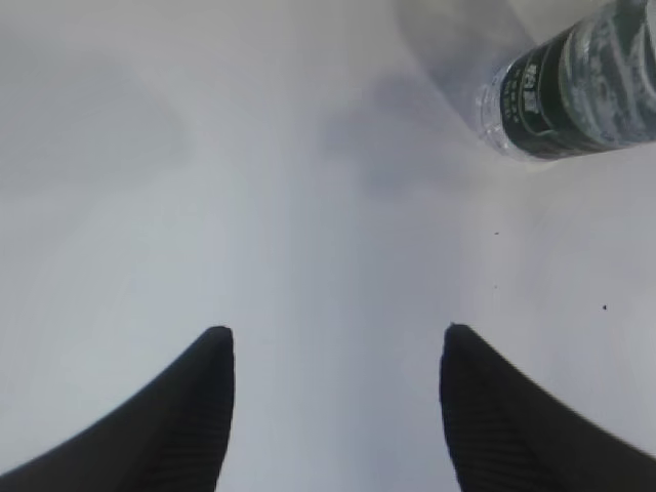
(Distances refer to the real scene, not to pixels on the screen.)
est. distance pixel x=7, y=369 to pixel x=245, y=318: 12.7 centimetres.
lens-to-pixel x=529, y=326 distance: 30.9 centimetres.
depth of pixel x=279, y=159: 28.4 centimetres.
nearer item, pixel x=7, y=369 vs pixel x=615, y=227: Pixel x=7, y=369.
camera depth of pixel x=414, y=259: 29.8 centimetres.
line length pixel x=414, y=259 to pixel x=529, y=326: 8.4 centimetres.
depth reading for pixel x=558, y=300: 31.1 centimetres.
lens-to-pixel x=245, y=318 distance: 28.6 centimetres.
